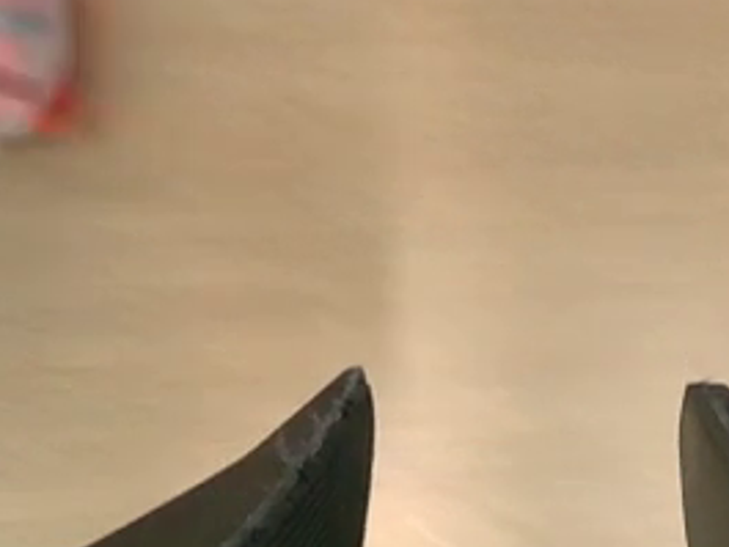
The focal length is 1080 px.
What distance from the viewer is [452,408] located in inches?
13.77

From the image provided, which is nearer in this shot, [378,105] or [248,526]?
[248,526]

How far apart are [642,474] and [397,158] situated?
13.4 cm

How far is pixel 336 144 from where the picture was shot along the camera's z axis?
0.34 m

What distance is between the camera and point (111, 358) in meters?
0.34

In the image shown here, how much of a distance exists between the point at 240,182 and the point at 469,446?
0.11 m

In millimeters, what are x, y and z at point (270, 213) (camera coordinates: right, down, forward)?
(-28, -19, 343)

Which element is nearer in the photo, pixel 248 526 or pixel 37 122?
pixel 248 526

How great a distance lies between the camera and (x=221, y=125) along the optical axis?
0.34m

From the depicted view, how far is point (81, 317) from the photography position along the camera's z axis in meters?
0.34

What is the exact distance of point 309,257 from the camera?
345mm

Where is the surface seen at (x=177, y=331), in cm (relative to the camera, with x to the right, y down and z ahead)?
(-5.5, 1.7, 34.2)

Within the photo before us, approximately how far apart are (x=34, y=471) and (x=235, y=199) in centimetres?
9.9

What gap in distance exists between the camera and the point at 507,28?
0.35 meters

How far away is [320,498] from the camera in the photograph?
0.11 m

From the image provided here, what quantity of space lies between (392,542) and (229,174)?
0.13 m

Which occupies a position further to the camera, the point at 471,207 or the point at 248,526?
the point at 471,207

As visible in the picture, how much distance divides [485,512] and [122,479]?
11.2cm

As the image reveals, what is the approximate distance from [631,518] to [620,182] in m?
0.11

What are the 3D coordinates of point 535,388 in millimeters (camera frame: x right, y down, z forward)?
(56, 38, 352)

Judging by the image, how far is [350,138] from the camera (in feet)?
1.13
